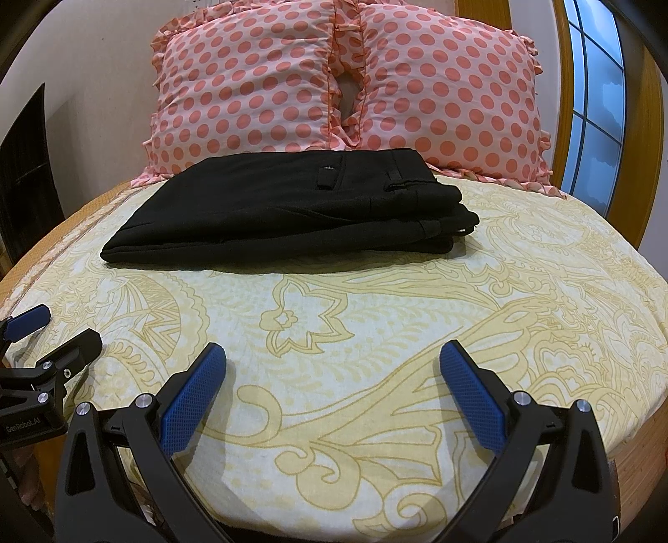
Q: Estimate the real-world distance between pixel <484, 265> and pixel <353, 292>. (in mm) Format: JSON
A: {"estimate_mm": 102}
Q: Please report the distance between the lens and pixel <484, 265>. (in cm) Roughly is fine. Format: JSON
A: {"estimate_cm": 17}
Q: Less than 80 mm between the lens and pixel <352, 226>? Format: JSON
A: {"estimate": false}
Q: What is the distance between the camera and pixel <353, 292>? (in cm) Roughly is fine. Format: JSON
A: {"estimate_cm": 15}
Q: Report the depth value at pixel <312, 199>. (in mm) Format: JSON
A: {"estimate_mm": 162}
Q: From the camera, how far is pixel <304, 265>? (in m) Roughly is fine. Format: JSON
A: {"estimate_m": 0.17}
